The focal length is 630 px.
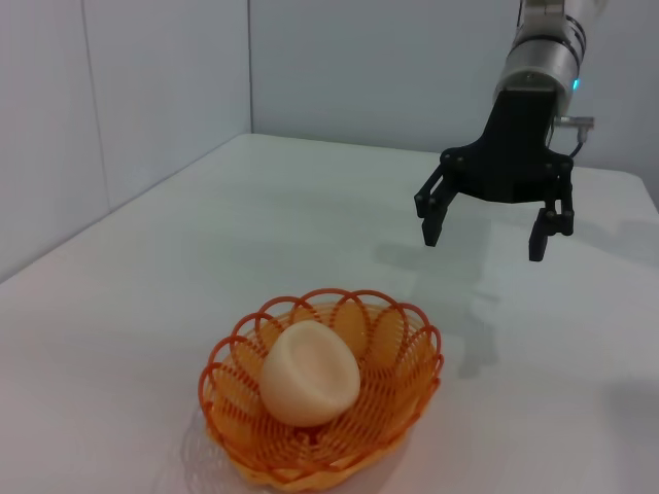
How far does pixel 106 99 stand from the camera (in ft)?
1.985

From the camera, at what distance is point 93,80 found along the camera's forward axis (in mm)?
583

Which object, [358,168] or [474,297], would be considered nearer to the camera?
[474,297]

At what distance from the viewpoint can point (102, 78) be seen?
59.5cm

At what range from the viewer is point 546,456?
0.357 meters

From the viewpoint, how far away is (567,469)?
1.144 ft

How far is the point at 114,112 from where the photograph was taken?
2.037ft

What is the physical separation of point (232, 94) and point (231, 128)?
4.6 centimetres

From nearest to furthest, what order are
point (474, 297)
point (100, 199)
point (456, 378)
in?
point (456, 378) → point (474, 297) → point (100, 199)

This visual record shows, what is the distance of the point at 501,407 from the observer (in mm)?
394

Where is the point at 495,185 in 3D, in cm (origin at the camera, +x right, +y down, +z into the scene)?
(11.7, -4.3, 42.6)

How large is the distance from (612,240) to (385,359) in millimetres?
342

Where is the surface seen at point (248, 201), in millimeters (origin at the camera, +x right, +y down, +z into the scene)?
(-82, -54, 692)

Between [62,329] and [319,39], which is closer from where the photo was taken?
[62,329]

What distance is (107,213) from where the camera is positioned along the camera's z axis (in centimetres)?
63.5

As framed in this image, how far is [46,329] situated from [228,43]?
49.6 centimetres

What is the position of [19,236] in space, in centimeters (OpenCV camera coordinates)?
(-25.2, -1.1, 52.6)

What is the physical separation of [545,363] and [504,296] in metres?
0.092

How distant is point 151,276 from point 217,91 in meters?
0.368

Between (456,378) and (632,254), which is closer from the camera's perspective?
(456,378)

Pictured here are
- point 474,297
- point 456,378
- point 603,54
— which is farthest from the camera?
point 603,54

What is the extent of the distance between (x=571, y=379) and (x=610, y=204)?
0.369 m

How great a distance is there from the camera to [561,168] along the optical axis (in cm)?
40.6
